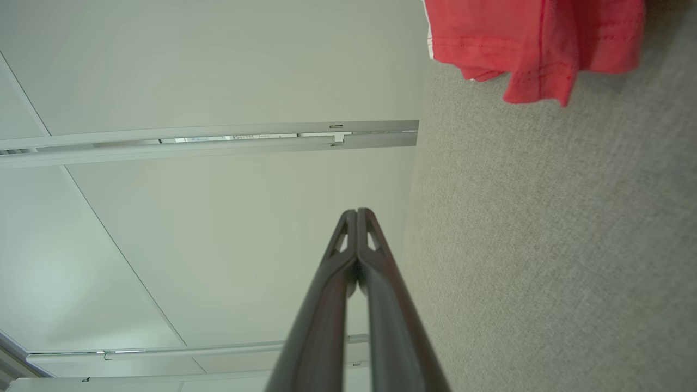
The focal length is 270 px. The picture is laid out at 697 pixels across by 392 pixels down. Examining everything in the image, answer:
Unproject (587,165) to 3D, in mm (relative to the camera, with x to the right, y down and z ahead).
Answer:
(119, -15, 127)

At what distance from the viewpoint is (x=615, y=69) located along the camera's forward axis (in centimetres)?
9.2

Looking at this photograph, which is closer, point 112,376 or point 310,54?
point 310,54

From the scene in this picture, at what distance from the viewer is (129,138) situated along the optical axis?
636 millimetres

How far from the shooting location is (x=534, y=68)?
105 mm

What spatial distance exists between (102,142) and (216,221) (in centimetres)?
33.9

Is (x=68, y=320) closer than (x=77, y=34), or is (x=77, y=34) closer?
(x=77, y=34)

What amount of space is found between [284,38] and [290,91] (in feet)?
0.351

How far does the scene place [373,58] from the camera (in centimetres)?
58.5

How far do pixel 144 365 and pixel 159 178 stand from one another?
3.588 ft

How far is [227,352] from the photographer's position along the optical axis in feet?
3.874

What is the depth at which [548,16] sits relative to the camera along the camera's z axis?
0.287ft

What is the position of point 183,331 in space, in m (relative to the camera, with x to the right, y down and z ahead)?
(-0.675, 0.561, 1.081)

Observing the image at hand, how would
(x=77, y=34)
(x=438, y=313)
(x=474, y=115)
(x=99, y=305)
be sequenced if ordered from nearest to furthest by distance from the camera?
1. (x=474, y=115)
2. (x=438, y=313)
3. (x=77, y=34)
4. (x=99, y=305)

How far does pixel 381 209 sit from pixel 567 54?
2.357ft

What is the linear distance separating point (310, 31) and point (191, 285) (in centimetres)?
89.9

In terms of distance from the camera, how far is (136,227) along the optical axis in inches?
30.69

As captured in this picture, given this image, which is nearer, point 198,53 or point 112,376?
point 198,53

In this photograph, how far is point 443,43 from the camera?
19.1 centimetres

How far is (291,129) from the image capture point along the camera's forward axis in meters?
0.657

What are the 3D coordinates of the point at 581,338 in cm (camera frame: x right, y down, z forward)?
(12.5, 7.6, 13.5)

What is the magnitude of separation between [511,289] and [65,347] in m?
1.755

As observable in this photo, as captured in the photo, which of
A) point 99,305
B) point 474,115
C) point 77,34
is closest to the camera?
point 474,115
